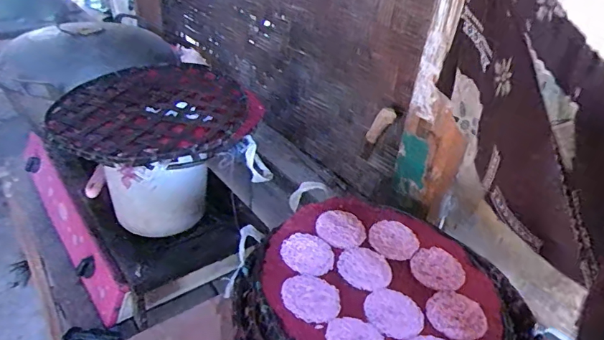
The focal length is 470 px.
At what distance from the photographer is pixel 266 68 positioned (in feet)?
4.675

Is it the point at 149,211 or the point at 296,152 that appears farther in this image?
the point at 296,152

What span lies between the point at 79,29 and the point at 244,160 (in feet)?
2.436

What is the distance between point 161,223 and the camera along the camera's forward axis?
0.996 m

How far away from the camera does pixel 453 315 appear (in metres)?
0.649

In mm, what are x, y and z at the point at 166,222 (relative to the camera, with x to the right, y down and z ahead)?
(-291, 113, 1004)

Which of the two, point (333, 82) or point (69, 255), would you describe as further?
point (333, 82)

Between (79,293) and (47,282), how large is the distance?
0.388 feet

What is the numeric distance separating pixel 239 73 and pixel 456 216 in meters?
0.888

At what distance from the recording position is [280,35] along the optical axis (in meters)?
1.326

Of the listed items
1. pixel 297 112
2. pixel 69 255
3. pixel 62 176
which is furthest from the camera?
pixel 297 112

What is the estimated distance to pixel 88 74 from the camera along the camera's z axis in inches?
43.99

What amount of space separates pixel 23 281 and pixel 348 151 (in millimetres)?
1583

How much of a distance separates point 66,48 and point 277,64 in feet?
1.846

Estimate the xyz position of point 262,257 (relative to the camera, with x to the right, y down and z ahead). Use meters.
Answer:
(-0.060, 0.132, 0.708)

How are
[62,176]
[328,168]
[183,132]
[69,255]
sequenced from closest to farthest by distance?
[183,132] → [69,255] → [62,176] → [328,168]

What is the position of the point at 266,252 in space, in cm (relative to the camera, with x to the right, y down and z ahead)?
(-5.3, 12.4, 70.2)

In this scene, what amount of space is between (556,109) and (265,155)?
91.2 cm

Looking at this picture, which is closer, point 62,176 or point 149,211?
point 149,211

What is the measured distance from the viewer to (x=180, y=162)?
783 mm

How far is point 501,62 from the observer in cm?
61.6

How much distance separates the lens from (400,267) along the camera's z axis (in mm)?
719

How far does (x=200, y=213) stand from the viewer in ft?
3.464
